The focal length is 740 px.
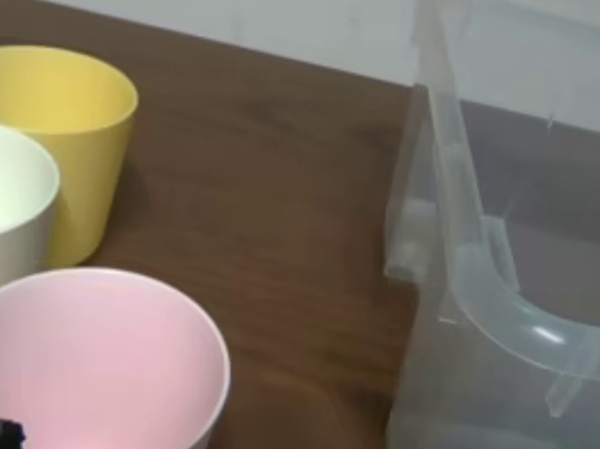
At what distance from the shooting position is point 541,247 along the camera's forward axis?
0.446 metres

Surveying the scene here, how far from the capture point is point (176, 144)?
0.467 meters

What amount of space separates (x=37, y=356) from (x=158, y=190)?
0.195 metres

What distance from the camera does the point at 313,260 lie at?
40.2 cm

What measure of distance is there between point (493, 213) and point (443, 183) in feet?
0.794

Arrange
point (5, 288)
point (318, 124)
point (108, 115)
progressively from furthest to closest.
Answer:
point (318, 124) → point (108, 115) → point (5, 288)

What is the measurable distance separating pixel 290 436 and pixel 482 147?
0.695 feet

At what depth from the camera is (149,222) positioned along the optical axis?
0.401 m

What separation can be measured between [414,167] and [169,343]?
15.6 centimetres

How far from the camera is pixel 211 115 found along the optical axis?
50.5 centimetres

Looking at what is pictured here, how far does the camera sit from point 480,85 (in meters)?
0.408

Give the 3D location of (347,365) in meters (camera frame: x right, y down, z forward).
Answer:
(0.023, 0.065, 0.344)

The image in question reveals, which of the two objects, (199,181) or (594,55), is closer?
(594,55)

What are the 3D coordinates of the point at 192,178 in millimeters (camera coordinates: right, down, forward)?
(-62, -27, 441)

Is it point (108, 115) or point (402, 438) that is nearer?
point (402, 438)

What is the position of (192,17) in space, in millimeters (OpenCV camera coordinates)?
(-84, -166, 593)

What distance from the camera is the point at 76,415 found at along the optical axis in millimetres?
259

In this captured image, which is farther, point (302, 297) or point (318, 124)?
point (318, 124)

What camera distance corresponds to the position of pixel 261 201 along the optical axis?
43.6 centimetres

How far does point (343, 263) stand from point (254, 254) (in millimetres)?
48

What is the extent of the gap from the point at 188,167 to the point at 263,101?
0.111 metres

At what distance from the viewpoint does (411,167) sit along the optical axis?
1.155 feet

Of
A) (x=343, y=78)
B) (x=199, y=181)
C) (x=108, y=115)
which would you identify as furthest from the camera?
(x=343, y=78)
